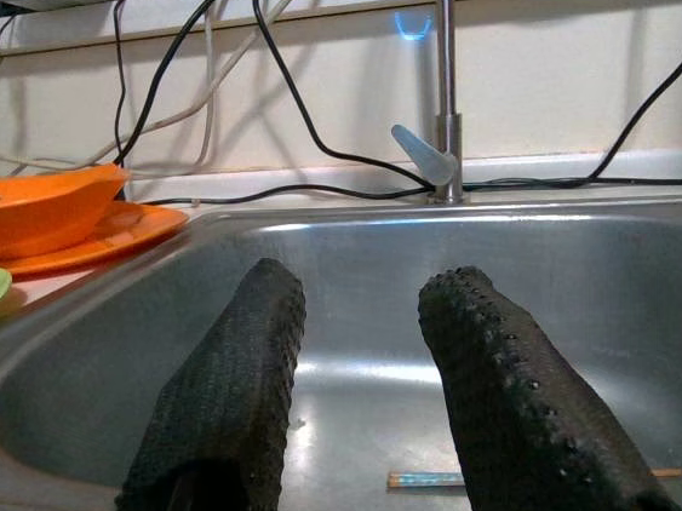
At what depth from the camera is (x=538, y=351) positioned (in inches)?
2.69

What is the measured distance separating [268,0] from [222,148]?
178 millimetres

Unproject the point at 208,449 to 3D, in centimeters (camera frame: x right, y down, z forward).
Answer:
(-1.6, 2.3, 5.7)

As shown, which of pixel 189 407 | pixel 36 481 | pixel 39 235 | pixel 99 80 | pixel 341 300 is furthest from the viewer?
pixel 99 80

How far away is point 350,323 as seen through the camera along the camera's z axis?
0.49 m

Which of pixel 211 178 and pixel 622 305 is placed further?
pixel 211 178

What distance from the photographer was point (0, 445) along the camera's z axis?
187 millimetres

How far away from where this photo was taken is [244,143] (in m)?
0.58

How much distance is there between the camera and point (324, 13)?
0.50m

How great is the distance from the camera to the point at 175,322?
39.9 centimetres

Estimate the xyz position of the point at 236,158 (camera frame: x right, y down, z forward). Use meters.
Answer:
(-0.128, -0.120, 0.586)

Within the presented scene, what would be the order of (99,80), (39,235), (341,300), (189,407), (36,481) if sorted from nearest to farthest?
(189,407)
(36,481)
(39,235)
(341,300)
(99,80)

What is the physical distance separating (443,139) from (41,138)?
1.697 feet

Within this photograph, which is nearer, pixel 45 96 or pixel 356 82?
pixel 356 82

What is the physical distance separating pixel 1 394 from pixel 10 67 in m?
0.55

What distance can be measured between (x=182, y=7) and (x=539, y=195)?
42.4cm

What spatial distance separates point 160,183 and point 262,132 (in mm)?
149

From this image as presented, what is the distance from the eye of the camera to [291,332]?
84 millimetres

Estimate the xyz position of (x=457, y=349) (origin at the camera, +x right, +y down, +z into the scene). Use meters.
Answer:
(0.020, 0.016, 0.084)

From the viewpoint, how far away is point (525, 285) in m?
0.45

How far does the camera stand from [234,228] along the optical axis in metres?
0.47

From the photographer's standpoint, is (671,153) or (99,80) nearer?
(671,153)
